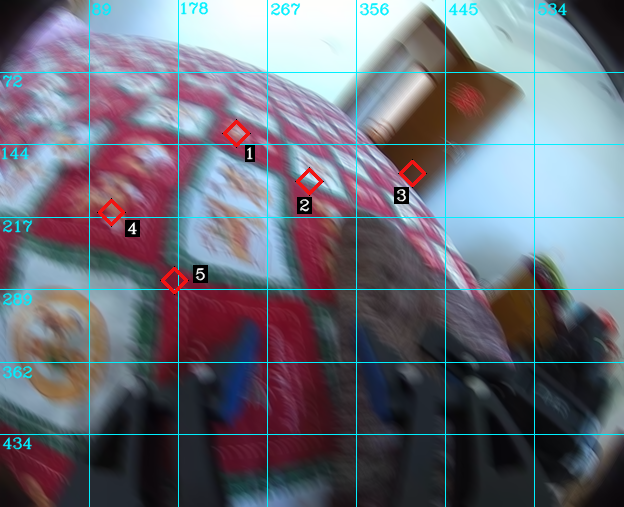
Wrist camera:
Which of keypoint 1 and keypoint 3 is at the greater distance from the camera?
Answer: Keypoint 3.
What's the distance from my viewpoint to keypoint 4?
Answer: 10.3 cm.
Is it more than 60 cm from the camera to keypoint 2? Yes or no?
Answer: No.
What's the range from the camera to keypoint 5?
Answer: 10.6 cm.
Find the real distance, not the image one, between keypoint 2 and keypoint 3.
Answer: 227.3 cm.
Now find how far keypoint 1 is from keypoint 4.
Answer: 18.3 cm.
